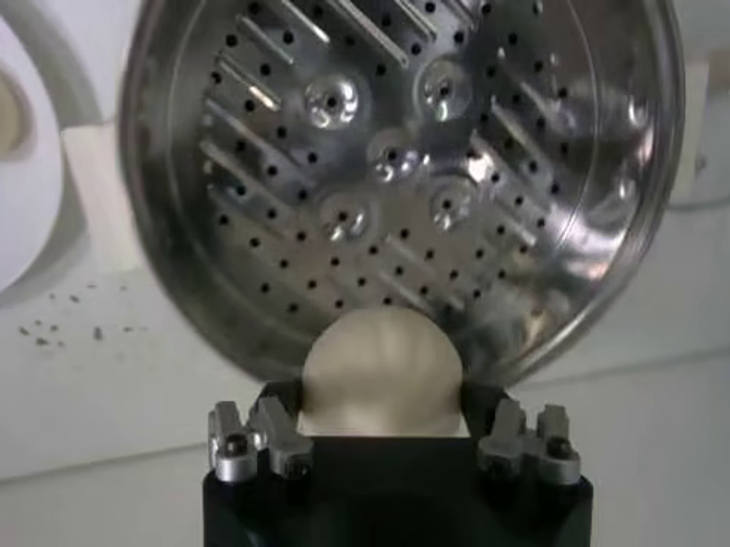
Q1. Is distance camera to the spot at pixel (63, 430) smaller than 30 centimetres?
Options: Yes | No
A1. No

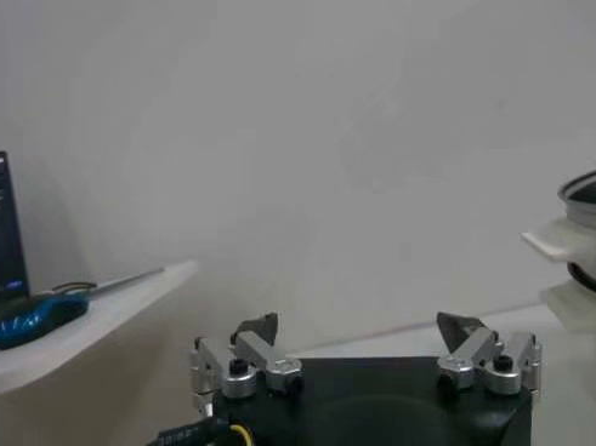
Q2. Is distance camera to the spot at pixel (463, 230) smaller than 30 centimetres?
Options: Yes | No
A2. No

